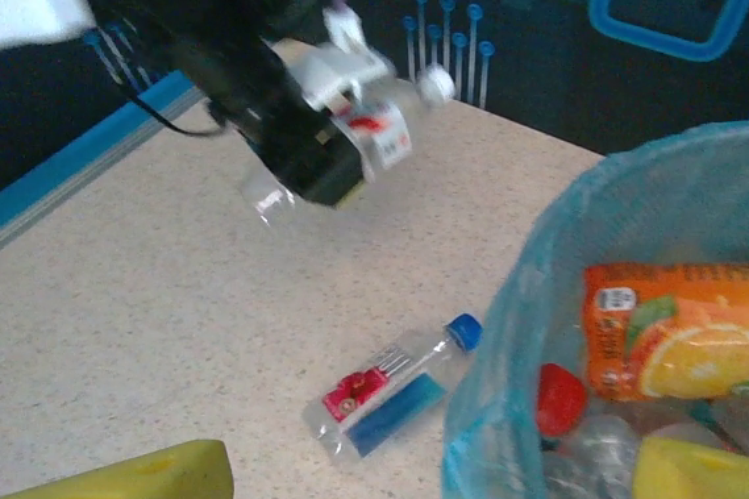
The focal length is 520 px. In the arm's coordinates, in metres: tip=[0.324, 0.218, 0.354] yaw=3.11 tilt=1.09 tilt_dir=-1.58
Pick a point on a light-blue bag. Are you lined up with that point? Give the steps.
Light-blue bag: at (747, 190)
Where the gripper would land if it went straight down: below the picture
Offset right in the picture ≈ 0.148 m
Offset up in the picture ≈ 0.148 m
Picture right, in the arm's axes = (cos(yaw), sin(yaw)) = (cos(3.11), sin(3.11)) = (-1.000, 0.032)
Picture up, in the arm's axes = (-sin(yaw), cos(yaw)) = (-0.032, -1.000)
Move = offset right · picture right + offset up · picture up = 0.148 · (-1.000, 0.032) + 0.148 · (-0.032, -1.000) = (-0.153, -0.143) m
New position = tip + move = (0.324, 0.218) + (-0.153, -0.143) = (0.171, 0.075) m
Distance to move = √((-0.153)² + (-0.143)²) = 0.209 m
Lined up (within 0.02 m)? 0.209 ≥ 0.02, so no
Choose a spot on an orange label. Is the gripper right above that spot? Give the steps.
Orange label: at (679, 331)
Where the gripper would land if it went straight down: below the picture
Offset right in the picture ≈ 0.102 m
Offset up in the picture ≈ 0.079 m
Picture right, in the arm's axes = (cos(yaw), sin(yaw)) = (cos(3.11), sin(3.11)) = (-1.000, 0.032)
Picture up, in the arm's axes = (-sin(yaw), cos(yaw)) = (-0.032, -1.000)
Move = offset right · picture right + offset up · picture up = 0.102 · (-1.000, 0.032) + 0.079 · (-0.032, -1.000) = (-0.105, -0.076) m
New position = tip + move = (0.324, 0.218) + (-0.105, -0.076) = (0.219, 0.142) m
Distance to move = √((-0.105)² + (-0.076)²) = 0.130 m
Lined up (within 0.02 m)? 0.130 ≥ 0.02, so no
